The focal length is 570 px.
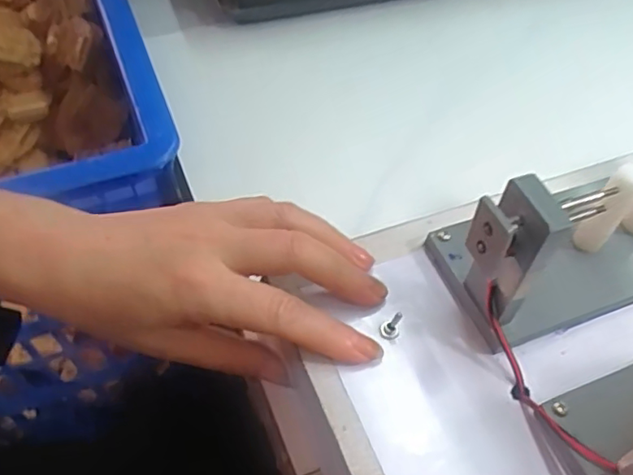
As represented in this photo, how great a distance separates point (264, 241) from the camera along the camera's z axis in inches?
10.18

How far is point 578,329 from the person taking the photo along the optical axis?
273mm

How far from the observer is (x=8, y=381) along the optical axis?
56.4 centimetres

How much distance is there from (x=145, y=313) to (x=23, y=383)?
1.320ft

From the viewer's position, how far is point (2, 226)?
0.901 feet

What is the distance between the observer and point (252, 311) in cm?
24.9

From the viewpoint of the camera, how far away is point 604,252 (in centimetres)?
29.7

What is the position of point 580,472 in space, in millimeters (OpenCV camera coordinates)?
(106, 95, 225)

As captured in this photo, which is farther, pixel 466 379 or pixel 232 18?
pixel 232 18

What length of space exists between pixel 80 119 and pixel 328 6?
0.438 m

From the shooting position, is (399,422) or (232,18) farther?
(232,18)

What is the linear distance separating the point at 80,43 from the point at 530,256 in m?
0.772

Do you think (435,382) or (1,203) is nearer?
(435,382)

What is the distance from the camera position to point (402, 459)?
0.232 metres

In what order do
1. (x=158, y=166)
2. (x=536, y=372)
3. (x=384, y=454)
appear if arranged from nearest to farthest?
(x=384, y=454) < (x=536, y=372) < (x=158, y=166)

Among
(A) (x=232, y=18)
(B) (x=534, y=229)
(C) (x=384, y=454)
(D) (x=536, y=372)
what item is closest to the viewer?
(B) (x=534, y=229)

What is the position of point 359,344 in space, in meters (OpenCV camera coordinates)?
(0.019, 0.048, 0.254)

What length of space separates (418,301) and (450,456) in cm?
7.4

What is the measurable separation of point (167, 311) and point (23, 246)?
0.080m

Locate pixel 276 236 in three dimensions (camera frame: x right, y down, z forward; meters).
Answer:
(-0.018, 0.000, 0.261)

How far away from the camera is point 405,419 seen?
0.242 m

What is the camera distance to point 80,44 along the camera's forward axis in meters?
0.818

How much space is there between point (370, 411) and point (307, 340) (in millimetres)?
41
